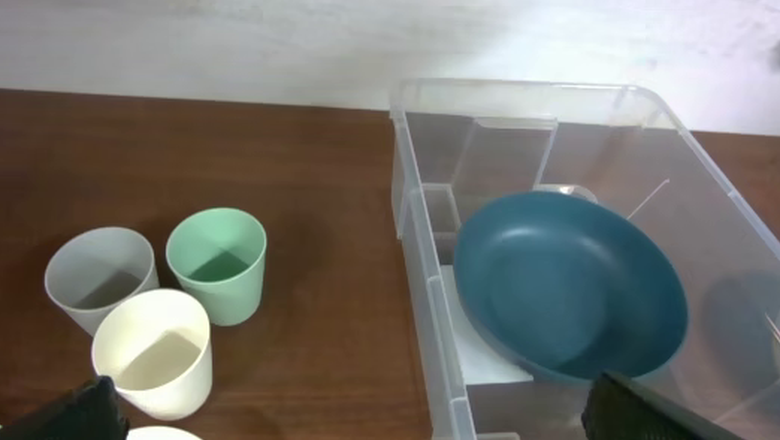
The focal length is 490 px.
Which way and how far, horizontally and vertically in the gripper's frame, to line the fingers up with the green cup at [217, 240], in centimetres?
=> left by 12.3 cm, down by 12.3 cm
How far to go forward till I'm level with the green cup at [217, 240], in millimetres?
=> 303 mm
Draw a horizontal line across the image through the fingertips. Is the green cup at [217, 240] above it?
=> yes
